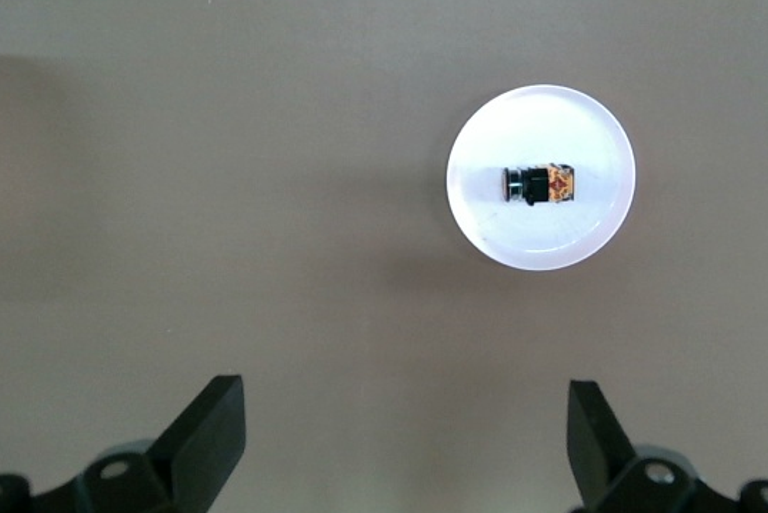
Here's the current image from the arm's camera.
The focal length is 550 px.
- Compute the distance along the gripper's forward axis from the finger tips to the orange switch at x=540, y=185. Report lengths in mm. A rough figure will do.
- 371 mm
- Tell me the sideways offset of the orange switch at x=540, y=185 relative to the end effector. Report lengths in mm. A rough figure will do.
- Right by 103 mm
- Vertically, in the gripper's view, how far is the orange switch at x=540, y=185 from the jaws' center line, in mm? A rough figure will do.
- Up by 24 mm
